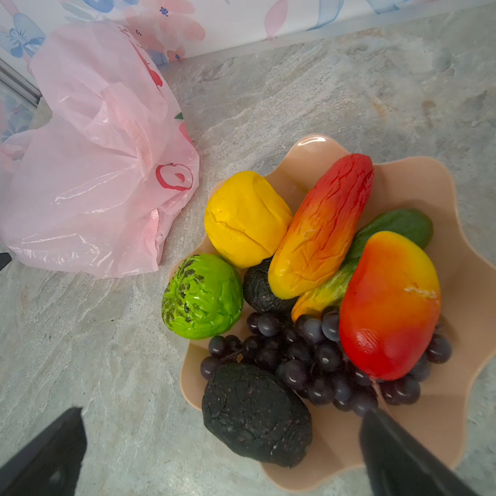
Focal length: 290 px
Input: For the next grasp on the peach dish at (480, 286), shift left or shift right?
A. left
B. right
Output: B
Input: By how much should the gripper move forward to bring its tips level with the peach dish at (480, 286)?
A. 0.156 m
B. 0.100 m
Output: B
